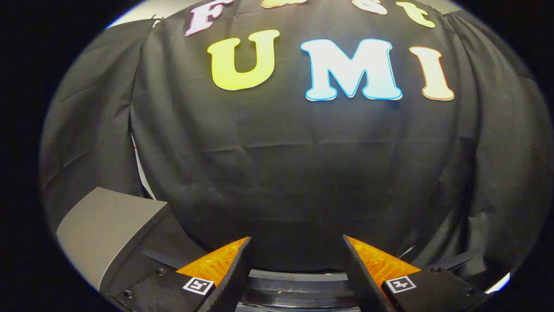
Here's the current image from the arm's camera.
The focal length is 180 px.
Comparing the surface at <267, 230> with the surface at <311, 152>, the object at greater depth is the surface at <267, 230>.
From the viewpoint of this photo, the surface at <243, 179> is 762 millimeters away.
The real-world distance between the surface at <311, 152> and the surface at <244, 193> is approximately 370 millimeters.
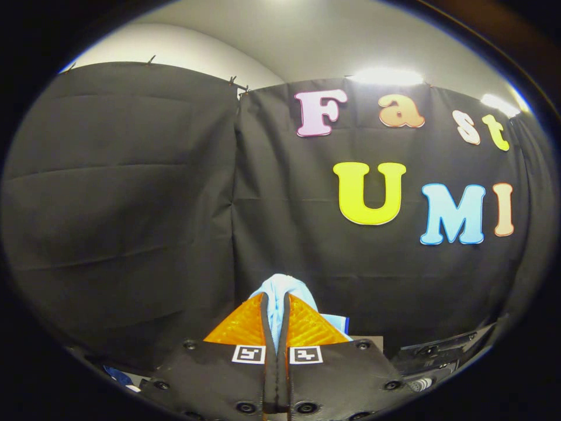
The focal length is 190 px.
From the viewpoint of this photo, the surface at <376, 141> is 738 millimeters away.
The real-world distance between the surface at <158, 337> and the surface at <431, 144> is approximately 1654 millimeters.
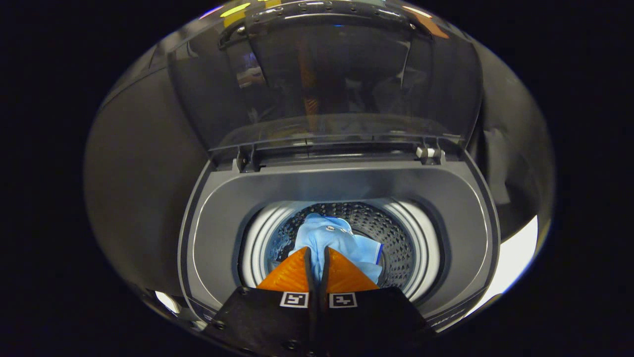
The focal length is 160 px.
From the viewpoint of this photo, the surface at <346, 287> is 78 millimeters away.
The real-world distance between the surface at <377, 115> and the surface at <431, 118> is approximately 77 millimeters.
